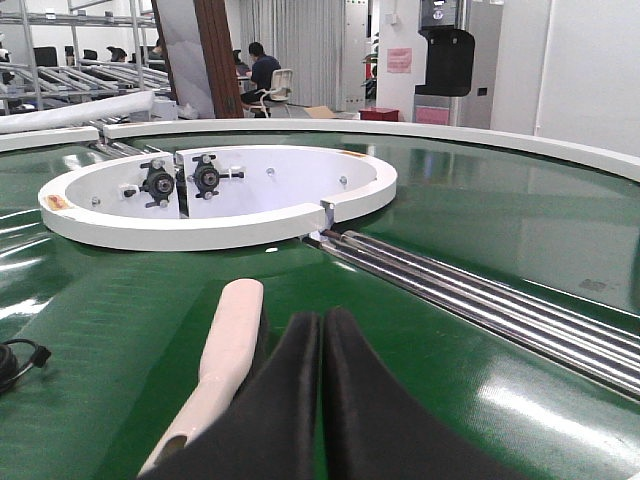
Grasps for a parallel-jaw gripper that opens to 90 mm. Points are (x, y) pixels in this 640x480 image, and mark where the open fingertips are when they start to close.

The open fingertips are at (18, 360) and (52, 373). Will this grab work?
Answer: Yes

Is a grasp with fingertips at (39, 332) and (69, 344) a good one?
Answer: No

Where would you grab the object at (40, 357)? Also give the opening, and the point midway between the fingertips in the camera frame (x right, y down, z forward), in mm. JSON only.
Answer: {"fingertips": [[23, 361], [47, 372]], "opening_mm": 33, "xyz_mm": [-239, 121, 420]}

